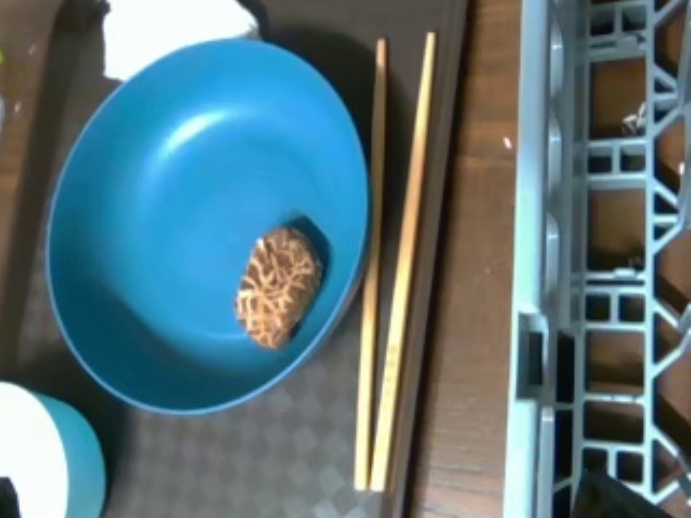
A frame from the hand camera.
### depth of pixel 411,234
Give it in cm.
36.4 cm

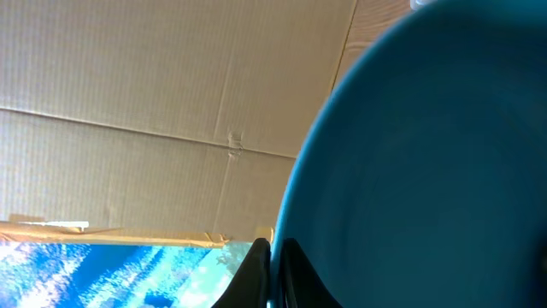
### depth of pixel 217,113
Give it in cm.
54.1 cm

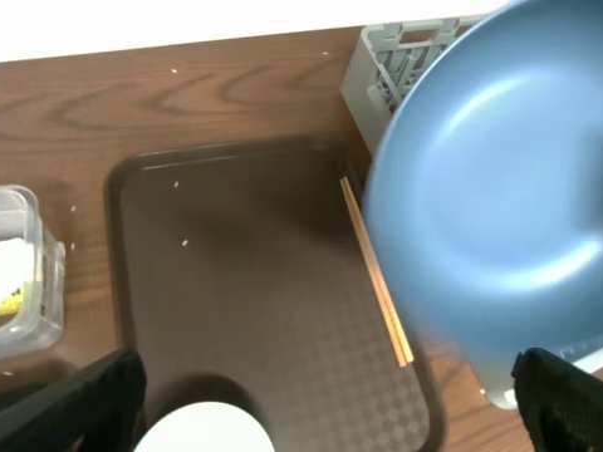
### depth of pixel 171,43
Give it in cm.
60.0 cm

